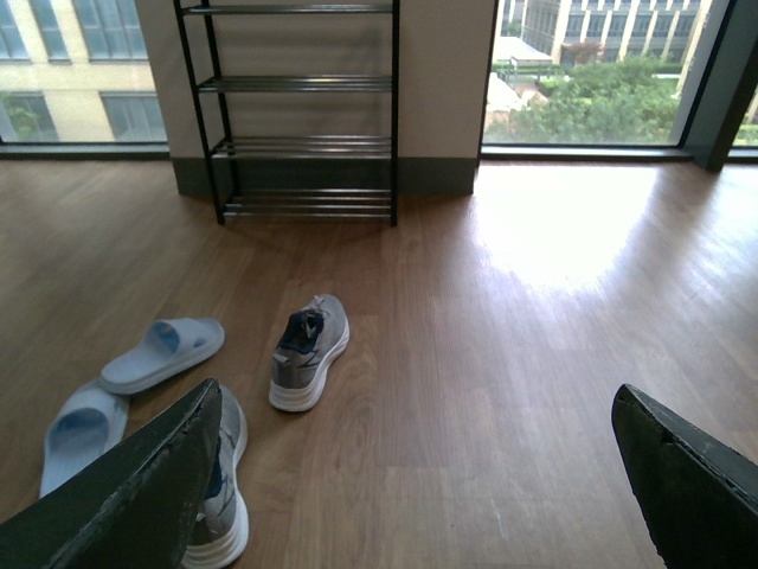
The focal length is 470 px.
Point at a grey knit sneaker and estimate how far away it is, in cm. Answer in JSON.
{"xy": [316, 334], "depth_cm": 72.6}
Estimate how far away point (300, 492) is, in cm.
62.1
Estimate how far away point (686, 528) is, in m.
0.078
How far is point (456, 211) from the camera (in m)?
1.358
